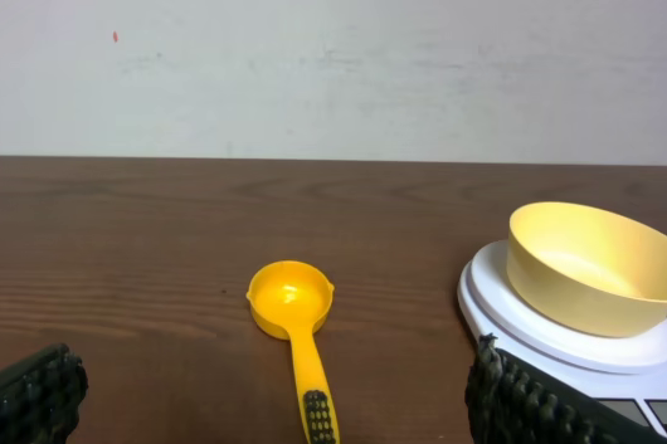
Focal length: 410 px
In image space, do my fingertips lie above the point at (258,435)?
yes
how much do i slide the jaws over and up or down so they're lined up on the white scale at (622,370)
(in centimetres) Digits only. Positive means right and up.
[22.1, -12.5]
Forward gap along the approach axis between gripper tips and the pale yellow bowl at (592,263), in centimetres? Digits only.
21.1
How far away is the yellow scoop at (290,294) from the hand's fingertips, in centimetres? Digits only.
25.6
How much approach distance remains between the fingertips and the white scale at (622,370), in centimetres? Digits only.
12.3
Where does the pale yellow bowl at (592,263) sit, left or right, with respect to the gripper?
right
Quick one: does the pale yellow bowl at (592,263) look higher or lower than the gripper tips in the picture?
higher
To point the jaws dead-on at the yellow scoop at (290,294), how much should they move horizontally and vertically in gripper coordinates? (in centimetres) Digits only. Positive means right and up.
[0.9, -13.4]
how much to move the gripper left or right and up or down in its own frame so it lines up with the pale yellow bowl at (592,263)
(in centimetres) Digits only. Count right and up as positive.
[25.3, -9.8]
